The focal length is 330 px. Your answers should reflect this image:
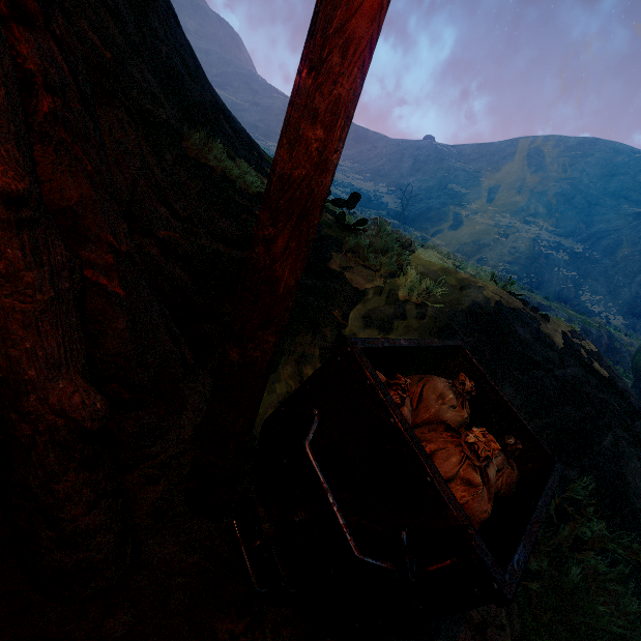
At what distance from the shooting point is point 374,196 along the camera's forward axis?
63377mm

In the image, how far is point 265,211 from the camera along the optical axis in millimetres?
1399

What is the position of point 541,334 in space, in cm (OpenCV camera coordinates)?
(302, 20, 453)

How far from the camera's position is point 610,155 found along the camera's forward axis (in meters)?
66.9

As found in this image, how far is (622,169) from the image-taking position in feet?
208

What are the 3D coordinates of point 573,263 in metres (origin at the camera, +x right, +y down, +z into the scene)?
(33.05, -7.41, 43.28)

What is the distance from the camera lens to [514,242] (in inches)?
1821

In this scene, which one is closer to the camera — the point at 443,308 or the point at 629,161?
the point at 443,308

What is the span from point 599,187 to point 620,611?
265 ft

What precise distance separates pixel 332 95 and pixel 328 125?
0.10 metres

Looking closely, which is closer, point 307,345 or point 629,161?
point 307,345

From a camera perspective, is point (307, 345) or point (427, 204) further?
point (427, 204)

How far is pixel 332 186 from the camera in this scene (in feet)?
199

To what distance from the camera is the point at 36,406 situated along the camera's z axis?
125 centimetres

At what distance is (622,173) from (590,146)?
13234 millimetres

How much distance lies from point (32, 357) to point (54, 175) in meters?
0.80

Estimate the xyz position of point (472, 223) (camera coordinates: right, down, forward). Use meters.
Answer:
(22.99, -14.63, 50.05)

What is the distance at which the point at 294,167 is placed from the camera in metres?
1.34

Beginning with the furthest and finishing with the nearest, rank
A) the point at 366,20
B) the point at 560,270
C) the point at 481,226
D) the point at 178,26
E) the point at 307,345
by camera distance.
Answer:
the point at 481,226 → the point at 560,270 → the point at 178,26 → the point at 307,345 → the point at 366,20

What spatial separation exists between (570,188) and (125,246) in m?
81.6

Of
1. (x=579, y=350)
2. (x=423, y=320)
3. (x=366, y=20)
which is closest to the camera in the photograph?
(x=366, y=20)

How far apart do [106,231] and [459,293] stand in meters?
3.90

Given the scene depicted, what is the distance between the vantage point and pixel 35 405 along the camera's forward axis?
125 cm
